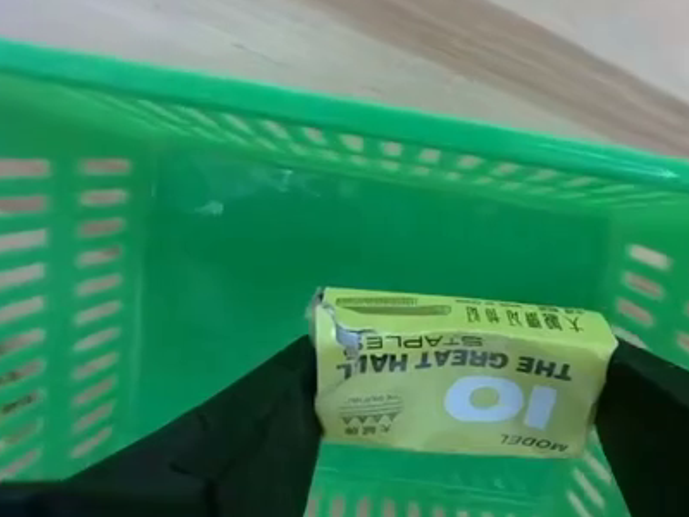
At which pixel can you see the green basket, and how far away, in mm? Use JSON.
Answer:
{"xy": [74, 257], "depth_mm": 135}

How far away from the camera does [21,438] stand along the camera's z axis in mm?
127

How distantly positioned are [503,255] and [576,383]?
0.201 feet

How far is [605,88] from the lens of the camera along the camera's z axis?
0.451ft

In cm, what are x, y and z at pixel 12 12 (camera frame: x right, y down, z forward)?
(-8.2, -6.1, 15.2)

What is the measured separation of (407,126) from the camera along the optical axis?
89mm

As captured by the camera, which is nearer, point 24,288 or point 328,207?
point 24,288

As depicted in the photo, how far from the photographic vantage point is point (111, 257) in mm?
147

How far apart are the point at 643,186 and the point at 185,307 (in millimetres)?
118

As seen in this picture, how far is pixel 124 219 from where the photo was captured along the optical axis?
0.487 feet

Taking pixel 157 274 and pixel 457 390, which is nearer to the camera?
pixel 457 390

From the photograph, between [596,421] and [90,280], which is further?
[90,280]

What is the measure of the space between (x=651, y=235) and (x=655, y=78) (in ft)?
0.134

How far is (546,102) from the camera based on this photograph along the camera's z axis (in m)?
0.140

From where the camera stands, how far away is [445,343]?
0.291ft

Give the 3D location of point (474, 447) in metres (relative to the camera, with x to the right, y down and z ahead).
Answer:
(0.023, 0.033, 0.095)

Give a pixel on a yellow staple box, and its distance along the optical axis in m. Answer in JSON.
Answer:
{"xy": [465, 376], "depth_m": 0.090}

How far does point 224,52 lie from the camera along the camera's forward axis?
0.147 m
